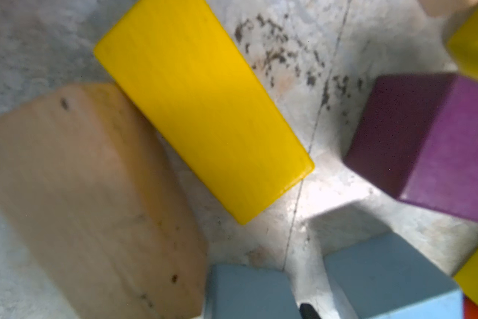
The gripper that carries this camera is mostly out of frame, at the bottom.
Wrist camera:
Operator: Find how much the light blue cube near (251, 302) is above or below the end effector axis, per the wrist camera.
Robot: That's 1.5cm up, gripper frame.
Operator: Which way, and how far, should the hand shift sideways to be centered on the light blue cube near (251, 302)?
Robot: Just about 0.3cm to the right.
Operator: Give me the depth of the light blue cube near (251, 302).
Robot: Maybe 8.2cm.
